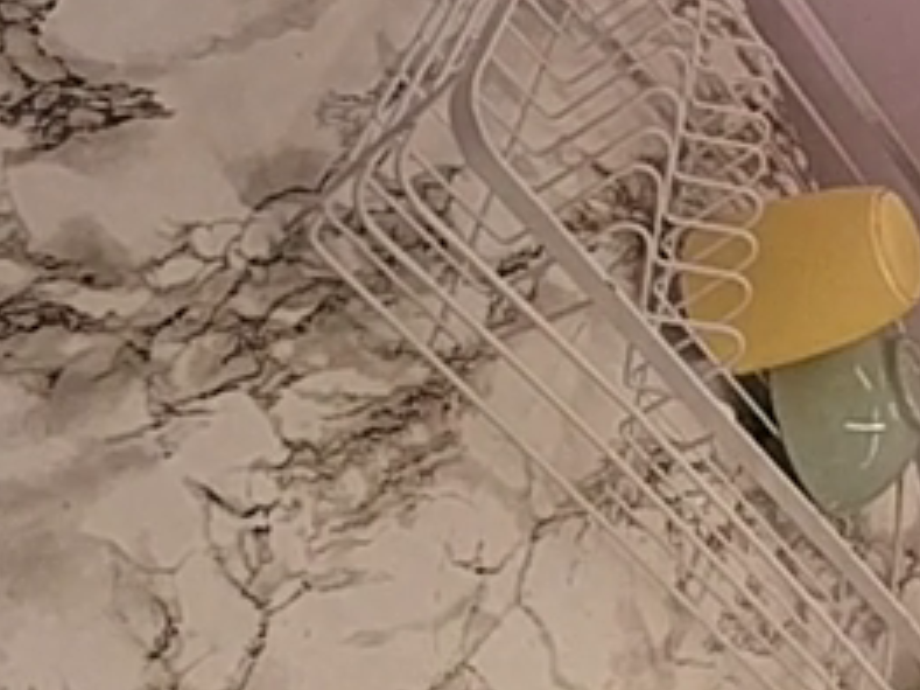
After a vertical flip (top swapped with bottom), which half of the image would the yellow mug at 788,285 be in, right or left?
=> right
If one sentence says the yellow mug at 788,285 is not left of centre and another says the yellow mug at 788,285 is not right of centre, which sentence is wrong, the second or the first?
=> the second
